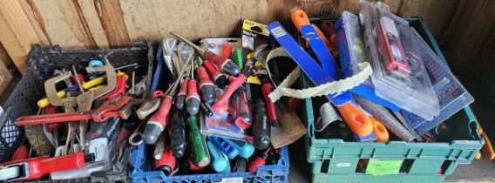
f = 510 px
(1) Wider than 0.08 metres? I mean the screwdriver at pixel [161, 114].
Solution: nope
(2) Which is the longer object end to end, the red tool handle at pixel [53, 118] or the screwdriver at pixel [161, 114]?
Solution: the screwdriver
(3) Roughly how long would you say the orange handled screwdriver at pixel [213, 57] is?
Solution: 0.22 metres
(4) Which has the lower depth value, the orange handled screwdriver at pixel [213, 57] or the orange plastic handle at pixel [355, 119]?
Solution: the orange plastic handle
